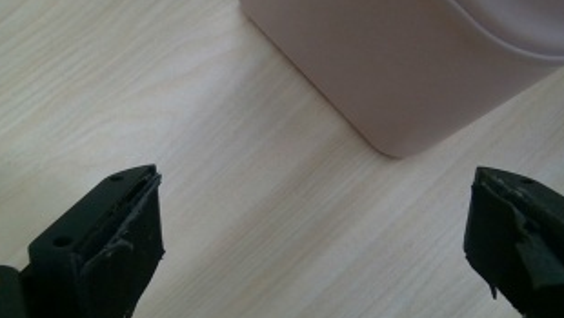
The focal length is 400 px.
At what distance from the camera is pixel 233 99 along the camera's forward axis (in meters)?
0.229

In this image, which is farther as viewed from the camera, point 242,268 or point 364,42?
point 242,268

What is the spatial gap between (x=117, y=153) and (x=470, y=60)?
181mm

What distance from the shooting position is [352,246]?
0.210 metres

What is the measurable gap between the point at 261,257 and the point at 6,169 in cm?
15.0

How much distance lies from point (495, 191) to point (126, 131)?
19.4 centimetres

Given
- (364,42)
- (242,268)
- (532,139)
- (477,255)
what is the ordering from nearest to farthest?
1. (477,255)
2. (364,42)
3. (242,268)
4. (532,139)

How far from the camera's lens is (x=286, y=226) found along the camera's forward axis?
21.2cm

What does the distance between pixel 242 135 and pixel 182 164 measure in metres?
0.037

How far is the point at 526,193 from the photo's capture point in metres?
0.081

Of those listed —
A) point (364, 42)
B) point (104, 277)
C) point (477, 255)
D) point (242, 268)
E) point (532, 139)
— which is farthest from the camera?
point (532, 139)

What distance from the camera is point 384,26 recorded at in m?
0.141

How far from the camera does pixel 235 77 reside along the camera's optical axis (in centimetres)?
23.2

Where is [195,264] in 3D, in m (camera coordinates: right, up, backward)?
(-0.046, -0.056, -0.206)

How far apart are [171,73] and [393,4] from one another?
14.4 centimetres

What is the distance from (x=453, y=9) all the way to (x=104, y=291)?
11.3 cm

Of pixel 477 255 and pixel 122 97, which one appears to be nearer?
pixel 477 255

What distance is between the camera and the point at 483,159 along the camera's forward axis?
0.223 meters

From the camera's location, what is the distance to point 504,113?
0.754 feet

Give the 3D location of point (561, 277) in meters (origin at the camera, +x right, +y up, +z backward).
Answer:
(0.048, -0.021, -0.068)

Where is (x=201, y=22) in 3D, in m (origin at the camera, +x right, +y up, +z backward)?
(-0.049, 0.083, -0.241)

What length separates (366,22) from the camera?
14.8 cm

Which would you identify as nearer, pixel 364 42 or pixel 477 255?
pixel 477 255
